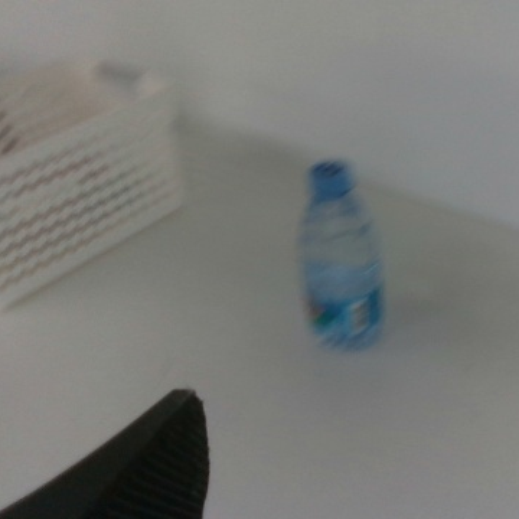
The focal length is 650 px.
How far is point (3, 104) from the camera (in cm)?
70.8
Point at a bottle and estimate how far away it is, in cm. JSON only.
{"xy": [339, 250], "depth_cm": 48.6}
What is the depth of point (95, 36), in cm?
92.0
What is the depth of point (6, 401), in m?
0.510
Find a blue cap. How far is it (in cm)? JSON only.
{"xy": [329, 173], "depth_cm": 47.3}
